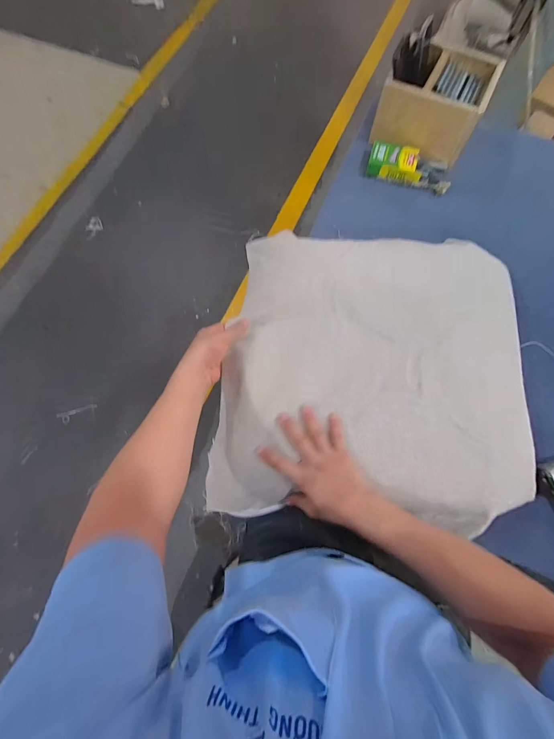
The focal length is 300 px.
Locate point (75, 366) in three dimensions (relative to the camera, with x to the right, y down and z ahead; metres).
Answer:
(-0.957, -0.016, 1.443)

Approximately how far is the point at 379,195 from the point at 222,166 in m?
1.24

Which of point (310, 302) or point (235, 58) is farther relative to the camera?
point (235, 58)

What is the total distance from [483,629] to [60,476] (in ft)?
5.01

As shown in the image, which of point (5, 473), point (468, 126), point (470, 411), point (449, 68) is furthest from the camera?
point (5, 473)

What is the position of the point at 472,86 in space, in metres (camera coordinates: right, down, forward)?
(0.461, -0.665, 0.716)

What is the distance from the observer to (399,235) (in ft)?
2.58

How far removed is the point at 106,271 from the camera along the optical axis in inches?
63.45

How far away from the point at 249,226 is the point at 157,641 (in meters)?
1.84

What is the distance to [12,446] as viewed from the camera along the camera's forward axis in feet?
4.23

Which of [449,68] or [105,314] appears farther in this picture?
[105,314]

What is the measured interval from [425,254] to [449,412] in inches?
12.19

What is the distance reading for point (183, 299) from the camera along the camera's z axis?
1.75 metres

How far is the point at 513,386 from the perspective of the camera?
1.695ft

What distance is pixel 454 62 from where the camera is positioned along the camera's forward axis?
2.332ft

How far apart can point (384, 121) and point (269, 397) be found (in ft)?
2.29

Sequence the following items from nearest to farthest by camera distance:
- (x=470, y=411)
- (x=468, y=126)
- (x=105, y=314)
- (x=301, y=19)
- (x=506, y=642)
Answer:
(x=506, y=642) → (x=470, y=411) → (x=468, y=126) → (x=105, y=314) → (x=301, y=19)

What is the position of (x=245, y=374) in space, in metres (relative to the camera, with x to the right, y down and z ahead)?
(-0.054, 0.009, 0.525)

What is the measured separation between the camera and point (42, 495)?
127.0cm

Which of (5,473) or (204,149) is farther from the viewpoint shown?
(204,149)

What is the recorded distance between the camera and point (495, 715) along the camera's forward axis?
0.642ft

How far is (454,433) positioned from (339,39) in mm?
2407

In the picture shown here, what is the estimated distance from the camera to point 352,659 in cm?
22.8
